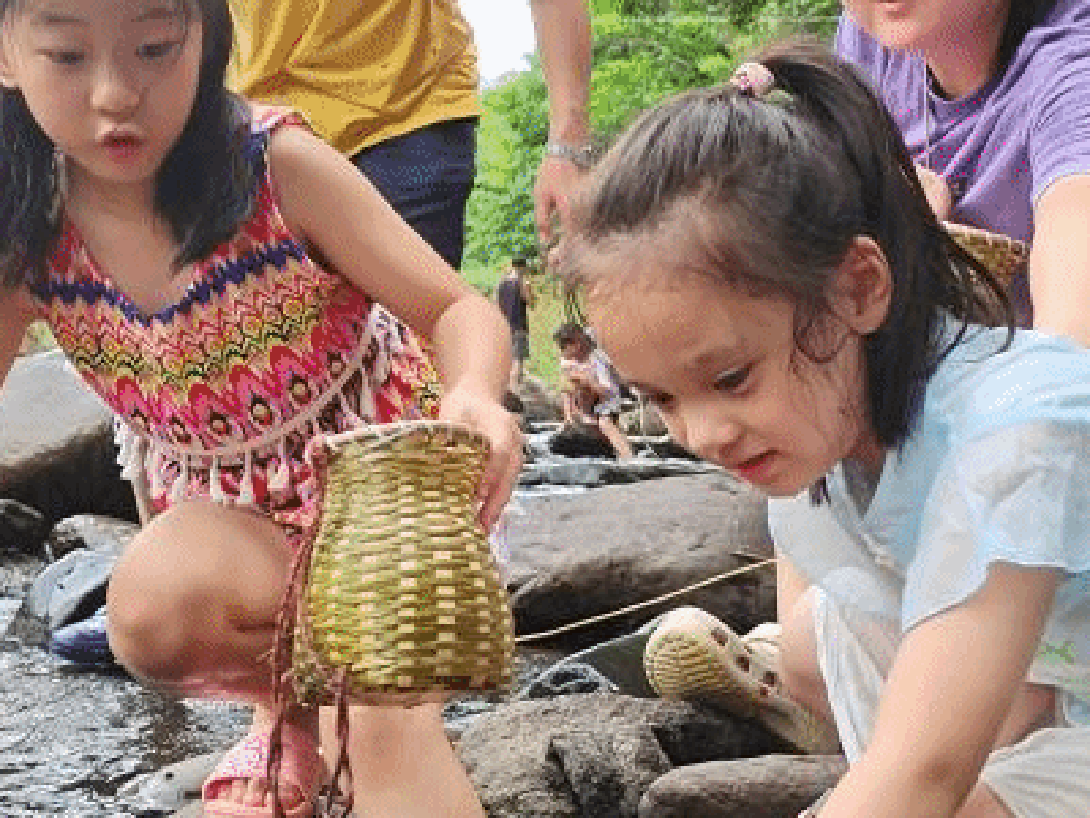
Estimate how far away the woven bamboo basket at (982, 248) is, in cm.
272.3
